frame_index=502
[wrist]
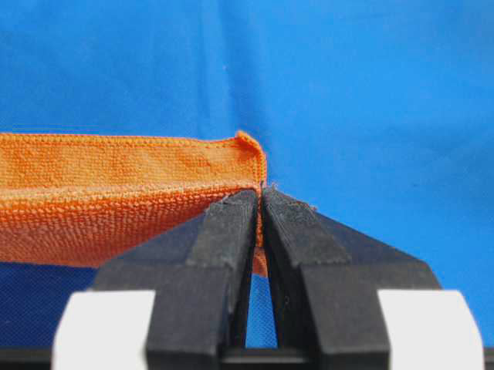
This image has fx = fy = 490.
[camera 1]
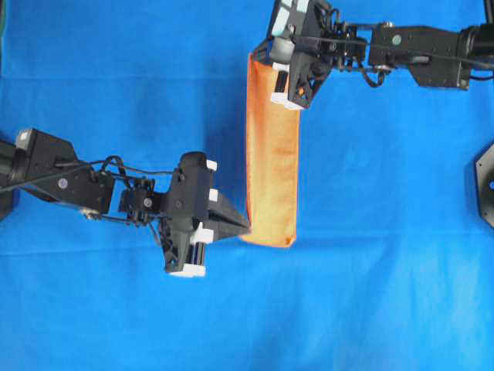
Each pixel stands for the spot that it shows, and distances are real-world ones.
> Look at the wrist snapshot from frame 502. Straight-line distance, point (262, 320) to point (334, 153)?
10.3 centimetres.
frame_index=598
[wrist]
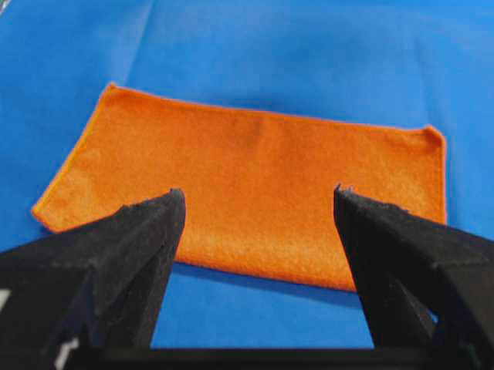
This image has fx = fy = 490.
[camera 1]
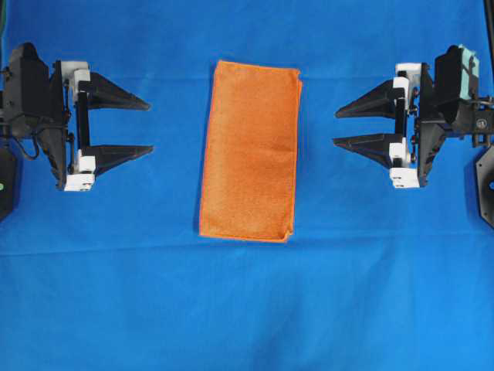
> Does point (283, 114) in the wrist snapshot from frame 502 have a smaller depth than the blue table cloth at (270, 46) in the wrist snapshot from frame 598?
Yes.
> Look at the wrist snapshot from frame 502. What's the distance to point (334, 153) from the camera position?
27.8 centimetres.
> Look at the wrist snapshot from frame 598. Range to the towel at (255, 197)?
37.6 centimetres.
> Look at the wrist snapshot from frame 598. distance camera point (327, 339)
31.3 centimetres.
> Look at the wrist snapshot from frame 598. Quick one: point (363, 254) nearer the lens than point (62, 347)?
No.
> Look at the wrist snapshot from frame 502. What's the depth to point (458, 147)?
28.8 centimetres.
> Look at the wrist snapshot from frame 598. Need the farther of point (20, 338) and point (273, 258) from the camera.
Point (273, 258).
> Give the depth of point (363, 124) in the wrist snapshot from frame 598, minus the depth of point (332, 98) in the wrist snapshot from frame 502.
12.2 centimetres.
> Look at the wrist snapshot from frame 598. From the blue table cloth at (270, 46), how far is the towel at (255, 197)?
18.7 centimetres.
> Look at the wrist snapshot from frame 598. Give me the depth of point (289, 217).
36.1 centimetres.
